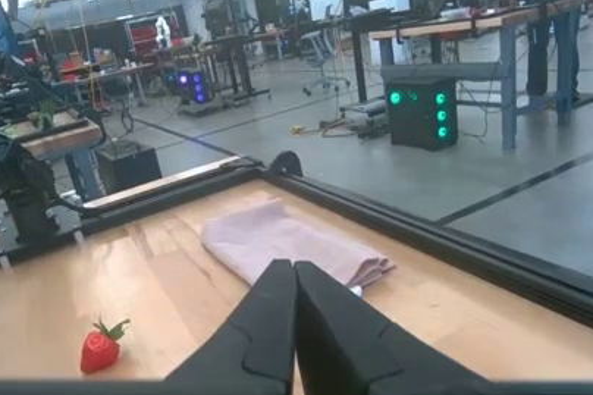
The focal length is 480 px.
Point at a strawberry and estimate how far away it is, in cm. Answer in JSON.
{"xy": [100, 345], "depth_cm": 40.9}
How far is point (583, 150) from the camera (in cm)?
302.5
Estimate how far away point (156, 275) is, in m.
0.559
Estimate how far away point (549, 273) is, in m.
0.380
